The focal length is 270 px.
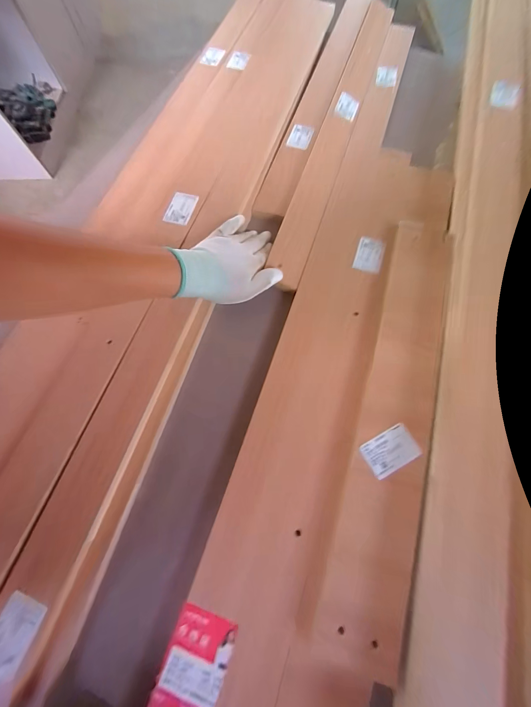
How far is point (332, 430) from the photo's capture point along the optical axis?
0.340 metres

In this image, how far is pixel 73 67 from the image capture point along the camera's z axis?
4.869ft

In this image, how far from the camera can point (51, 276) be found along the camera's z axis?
0.802 ft

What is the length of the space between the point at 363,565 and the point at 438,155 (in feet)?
2.281

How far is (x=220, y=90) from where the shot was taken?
0.559m

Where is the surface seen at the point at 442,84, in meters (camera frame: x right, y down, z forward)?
(0.388, -0.589, 0.598)

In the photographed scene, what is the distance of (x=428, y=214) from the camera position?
44.3 cm

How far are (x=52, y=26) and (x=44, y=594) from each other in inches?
89.35

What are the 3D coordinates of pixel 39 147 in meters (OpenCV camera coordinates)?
(-1.148, -1.046, 1.386)

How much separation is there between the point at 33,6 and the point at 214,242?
1.942 meters

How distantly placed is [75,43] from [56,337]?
6.648 ft

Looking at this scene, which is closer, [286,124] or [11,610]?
[11,610]

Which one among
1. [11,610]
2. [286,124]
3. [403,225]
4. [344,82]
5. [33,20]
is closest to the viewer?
[11,610]

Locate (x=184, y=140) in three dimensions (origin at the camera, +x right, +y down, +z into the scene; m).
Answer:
(-0.148, -0.388, 0.498)

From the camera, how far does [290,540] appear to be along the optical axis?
0.996ft

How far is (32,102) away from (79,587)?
7.369ft

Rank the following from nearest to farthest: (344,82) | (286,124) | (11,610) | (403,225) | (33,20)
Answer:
(11,610)
(403,225)
(286,124)
(344,82)
(33,20)

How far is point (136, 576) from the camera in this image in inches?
12.69

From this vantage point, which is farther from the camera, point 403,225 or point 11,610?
point 403,225

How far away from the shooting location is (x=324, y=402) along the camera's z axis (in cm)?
35.6

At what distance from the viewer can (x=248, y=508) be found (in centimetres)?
32.0

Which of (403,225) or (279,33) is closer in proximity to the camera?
(403,225)

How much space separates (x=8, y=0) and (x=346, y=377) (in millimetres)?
2182
